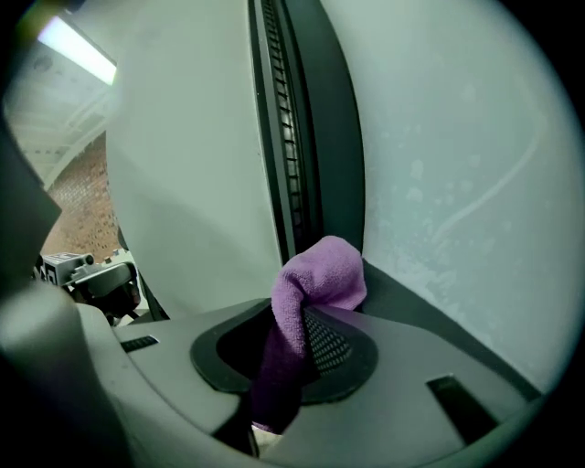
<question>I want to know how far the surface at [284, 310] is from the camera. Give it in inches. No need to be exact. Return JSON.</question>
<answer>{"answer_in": 4}</answer>
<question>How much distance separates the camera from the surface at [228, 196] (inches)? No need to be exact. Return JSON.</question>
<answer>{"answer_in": 8}</answer>
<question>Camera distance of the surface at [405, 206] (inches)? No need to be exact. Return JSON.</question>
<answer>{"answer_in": 3}</answer>
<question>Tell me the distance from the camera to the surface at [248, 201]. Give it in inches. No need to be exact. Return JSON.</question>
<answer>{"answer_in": 8}</answer>
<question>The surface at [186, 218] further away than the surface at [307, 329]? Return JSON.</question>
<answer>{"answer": true}</answer>
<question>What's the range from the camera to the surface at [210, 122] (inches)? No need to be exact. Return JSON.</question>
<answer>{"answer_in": 6}</answer>
